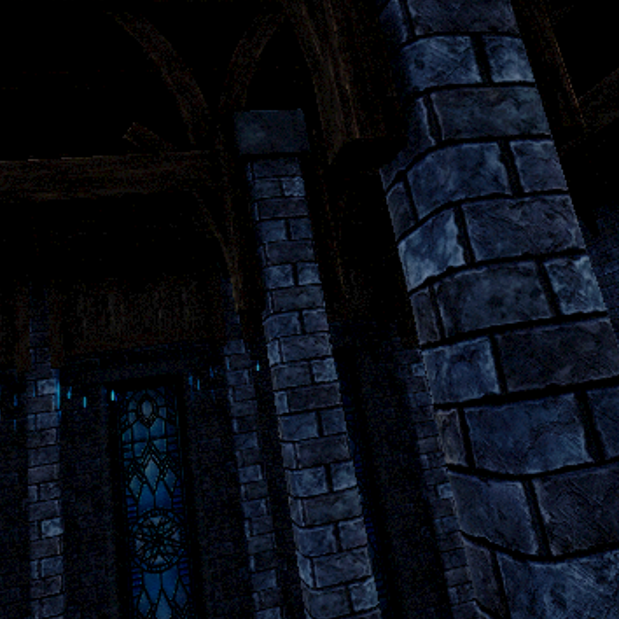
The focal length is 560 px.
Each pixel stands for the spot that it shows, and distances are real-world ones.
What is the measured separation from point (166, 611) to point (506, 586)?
840 cm

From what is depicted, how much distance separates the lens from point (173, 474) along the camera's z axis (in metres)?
9.21

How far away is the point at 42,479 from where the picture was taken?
828 centimetres

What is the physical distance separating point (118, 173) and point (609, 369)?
13.7 feet

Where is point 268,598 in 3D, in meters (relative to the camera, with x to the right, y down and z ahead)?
(-0.63, 4.12, 8.76)

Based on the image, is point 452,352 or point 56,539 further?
point 56,539

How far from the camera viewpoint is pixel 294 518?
467 centimetres

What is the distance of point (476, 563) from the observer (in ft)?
6.32

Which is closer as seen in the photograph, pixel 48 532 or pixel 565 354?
pixel 565 354

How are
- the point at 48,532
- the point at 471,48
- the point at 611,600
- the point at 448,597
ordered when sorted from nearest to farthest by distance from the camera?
the point at 611,600
the point at 471,48
the point at 48,532
the point at 448,597

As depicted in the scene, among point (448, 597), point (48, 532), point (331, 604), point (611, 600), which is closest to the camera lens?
point (611, 600)

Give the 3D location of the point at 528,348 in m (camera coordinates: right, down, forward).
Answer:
(0.64, 0.10, 1.71)

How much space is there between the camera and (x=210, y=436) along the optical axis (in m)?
9.22

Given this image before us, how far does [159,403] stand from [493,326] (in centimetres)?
833

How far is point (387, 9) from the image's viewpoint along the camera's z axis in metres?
1.94

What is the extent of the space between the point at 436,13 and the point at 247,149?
3.13 m

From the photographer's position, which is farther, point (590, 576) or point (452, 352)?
point (452, 352)

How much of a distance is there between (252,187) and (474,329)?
349 centimetres

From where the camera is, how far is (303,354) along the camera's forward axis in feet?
15.4

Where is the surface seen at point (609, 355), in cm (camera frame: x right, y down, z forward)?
(90, 13, 178)

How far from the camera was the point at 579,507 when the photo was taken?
1.65 metres

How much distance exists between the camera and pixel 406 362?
32.7 ft

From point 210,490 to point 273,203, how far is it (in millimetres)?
5753
